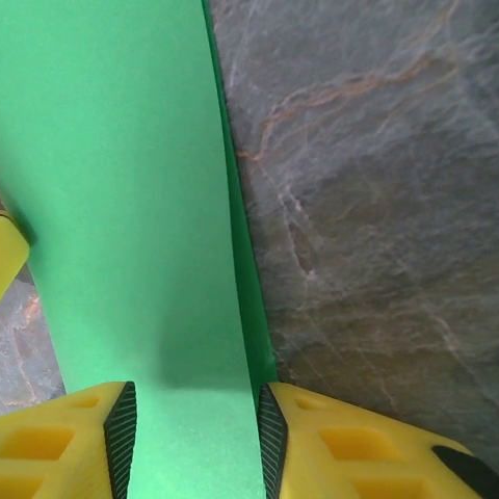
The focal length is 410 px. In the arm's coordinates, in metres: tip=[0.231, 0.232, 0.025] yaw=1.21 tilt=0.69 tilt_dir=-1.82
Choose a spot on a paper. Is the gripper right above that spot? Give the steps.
Paper: at (109, 156)
Going straight down, the gripper lands at: (221, 375)
Offset right in the picture: about -0.033 m
Offset up in the picture: about 0.048 m
Picture right, in the arm's axes = (cos(yaw), sin(yaw)) = (cos(1.21), sin(1.21)) = (0.353, 0.936)
Picture up, in the arm's axes = (-sin(yaw), cos(yaw)) = (-0.936, 0.353)
Move = offset right * picture right + offset up * picture up = -0.033 * (0.353, 0.936) + 0.048 * (-0.936, 0.353) = (-0.057, -0.014) m
Target = tip + move = (0.231, 0.232) + (-0.057, -0.014) = (0.174, 0.218) m
Length of the move = sqrt((-0.057)^2 + (-0.014)^2) = 0.059 m
Lined up (within 0.02 m)? 0.059 >= 0.02, so no
